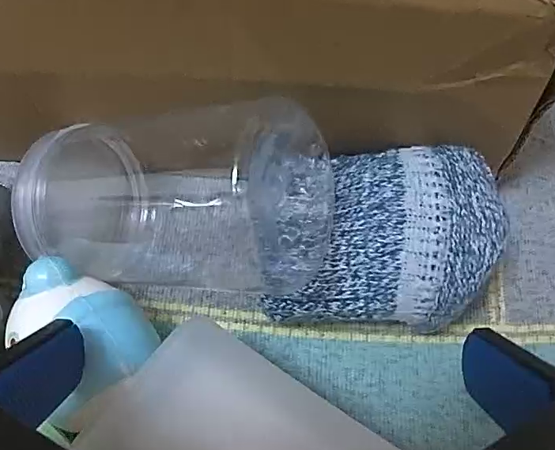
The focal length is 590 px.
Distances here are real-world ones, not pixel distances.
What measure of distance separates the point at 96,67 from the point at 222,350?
8.9 cm

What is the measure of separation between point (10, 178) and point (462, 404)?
192mm

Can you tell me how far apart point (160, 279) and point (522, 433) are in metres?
0.121

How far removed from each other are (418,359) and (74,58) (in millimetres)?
146

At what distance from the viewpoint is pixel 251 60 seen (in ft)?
0.514

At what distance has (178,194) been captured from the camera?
0.545 feet

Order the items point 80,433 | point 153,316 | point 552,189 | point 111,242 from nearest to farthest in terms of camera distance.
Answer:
1. point 80,433
2. point 111,242
3. point 153,316
4. point 552,189

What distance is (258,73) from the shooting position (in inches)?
6.33

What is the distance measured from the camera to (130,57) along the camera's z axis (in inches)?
6.25

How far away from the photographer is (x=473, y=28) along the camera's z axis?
5.55 inches

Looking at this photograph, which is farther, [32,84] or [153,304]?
[153,304]

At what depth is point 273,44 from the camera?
15.1cm

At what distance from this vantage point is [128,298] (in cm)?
16.3

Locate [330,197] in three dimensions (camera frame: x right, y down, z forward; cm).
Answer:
(1.5, -0.8, 17.2)

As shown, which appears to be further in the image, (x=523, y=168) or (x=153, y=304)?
(x=523, y=168)

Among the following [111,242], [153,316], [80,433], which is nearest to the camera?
[80,433]

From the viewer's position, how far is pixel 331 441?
14.2 centimetres

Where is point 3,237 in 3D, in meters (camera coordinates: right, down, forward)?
(-0.092, 0.005, 0.183)

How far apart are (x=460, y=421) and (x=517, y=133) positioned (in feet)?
0.322

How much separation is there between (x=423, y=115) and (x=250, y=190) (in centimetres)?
5.8

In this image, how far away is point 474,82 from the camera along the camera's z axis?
0.159 m

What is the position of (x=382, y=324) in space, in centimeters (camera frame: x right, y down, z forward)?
(3.6, 3.4, 19.9)

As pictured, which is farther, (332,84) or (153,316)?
(153,316)
